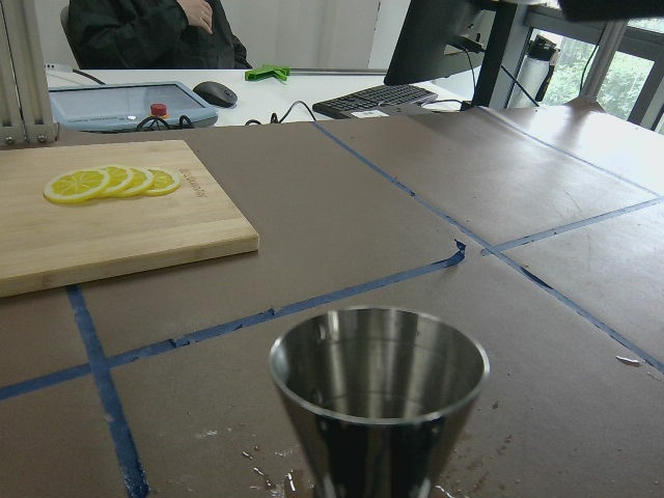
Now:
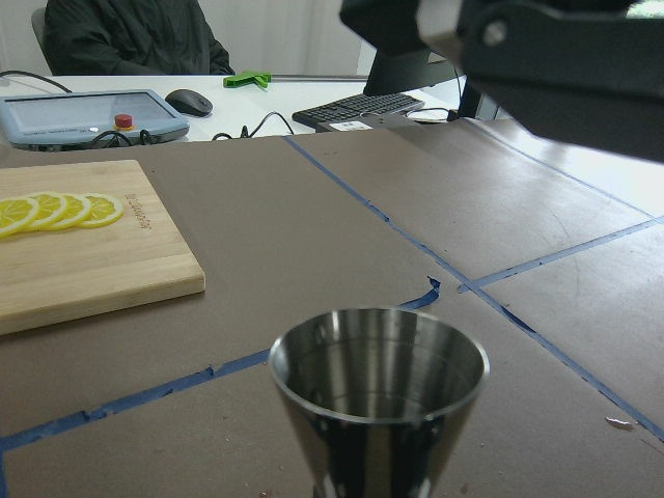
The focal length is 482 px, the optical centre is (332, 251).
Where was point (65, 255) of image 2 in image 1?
[137, 217]
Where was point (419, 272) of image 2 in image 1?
[445, 238]
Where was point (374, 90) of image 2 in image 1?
[392, 81]
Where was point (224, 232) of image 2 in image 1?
[268, 203]
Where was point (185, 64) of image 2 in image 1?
[207, 59]
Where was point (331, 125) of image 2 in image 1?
[352, 113]
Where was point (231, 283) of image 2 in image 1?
[280, 244]
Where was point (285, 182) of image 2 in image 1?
[318, 161]
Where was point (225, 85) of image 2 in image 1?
[247, 78]
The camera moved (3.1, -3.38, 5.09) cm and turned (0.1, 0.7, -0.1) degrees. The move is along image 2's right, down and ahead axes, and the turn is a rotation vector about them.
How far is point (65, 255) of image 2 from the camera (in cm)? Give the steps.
Match in image 1: (137, 217)
Lens distortion: small
Corrected for the turn = (137, 217) rotated by (-0.1, -0.7, 0.1) degrees = (130, 217)
Parallax in x = 130 - 65 = 65 px
Pixels from centre = 130 - 332 = -202 px
Depth = (focal length * move right - pixels from centre * move ahead) / parallax = (482 * 3.1 - (-202) * 5.09) / 65 = (1494.2 - (-1028.18)) / 65 = 2522.38 / 65 = 38.8 cm
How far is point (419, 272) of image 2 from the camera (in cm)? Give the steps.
Match in image 1: (445, 238)
Lens distortion: small
Corrected for the turn = (445, 238) rotated by (-0.1, -0.7, 0.1) degrees = (439, 239)
Parallax in y = 239 - 272 = -33 px
Pixels from centre = 239 - 251 = -12 px
Depth = (focal length * move down - pixels from centre * move ahead) / parallax = (482 * (-3.38) - (-12) * 5.09) / (-33) = (-1629.16 - (-61.08)) / (-33) = -1568.08 / (-33) = 47.5 cm
